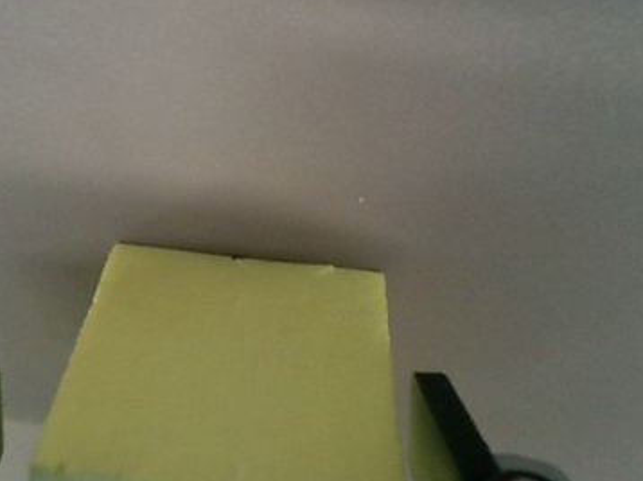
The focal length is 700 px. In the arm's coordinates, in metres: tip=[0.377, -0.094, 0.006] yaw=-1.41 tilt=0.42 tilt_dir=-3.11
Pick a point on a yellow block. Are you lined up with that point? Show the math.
Yellow block: pixel (218, 435)
Spot straight below the gripper: (212, 361)
Offset right in the image: about 0.007 m
Offset up in the image: about 0.033 m (measured parallel to the ground, though from here the point appears below the landing spot)
Image right, in the arm's axes = (cos(yaw), sin(yaw)) = (cos(-1.41), sin(-1.41)) = (0.160, -0.987)
Image up, in the arm's axes = (-sin(yaw), cos(yaw)) = (0.987, 0.160)
Move = offset right * image right + offset up * image up = 0.007 * (0.160, -0.987) + 0.033 * (0.987, 0.160) = (0.034, -0.002) m
Goal = tip + move = (0.377, -0.094) + (0.034, -0.002) = (0.411, -0.096) m
Distance to move = sqrt(0.034^2 + (-0.002)^2) = 0.034 m
Lined up (within 0.02 m)? 0.034 >= 0.02, so no
